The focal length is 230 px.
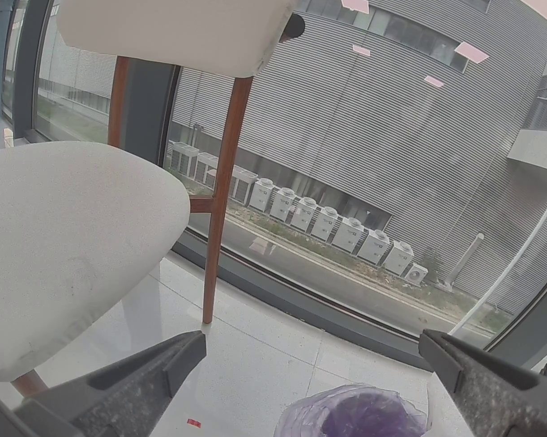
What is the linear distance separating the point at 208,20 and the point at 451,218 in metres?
0.680

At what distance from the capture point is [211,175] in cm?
76.1

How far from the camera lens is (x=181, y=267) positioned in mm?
773

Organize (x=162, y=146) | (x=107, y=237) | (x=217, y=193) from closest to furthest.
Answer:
(x=107, y=237)
(x=217, y=193)
(x=162, y=146)

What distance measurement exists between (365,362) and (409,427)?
0.357m

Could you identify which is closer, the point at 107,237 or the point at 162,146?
the point at 107,237

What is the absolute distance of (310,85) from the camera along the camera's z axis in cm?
55.1

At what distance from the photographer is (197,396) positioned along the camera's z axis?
1.448ft

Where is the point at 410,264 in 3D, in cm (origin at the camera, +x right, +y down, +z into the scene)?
(39.8, 13.7, 60.4)

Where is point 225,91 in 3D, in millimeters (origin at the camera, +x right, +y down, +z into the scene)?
(-149, -375, 645)

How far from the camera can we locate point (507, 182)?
1.391 feet

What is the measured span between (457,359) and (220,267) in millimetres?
763

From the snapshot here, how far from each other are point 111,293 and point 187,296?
55.0cm

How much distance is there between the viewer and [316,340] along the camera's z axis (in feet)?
2.175

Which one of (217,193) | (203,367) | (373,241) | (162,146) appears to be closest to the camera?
(217,193)

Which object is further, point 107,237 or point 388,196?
point 388,196

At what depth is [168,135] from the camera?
76.3 centimetres

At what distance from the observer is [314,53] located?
519 mm

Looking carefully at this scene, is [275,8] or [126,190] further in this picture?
[126,190]

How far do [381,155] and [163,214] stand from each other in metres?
0.510

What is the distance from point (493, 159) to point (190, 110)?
896mm

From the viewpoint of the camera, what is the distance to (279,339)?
2.094 ft

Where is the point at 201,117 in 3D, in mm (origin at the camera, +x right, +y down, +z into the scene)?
(-232, -318, 699)
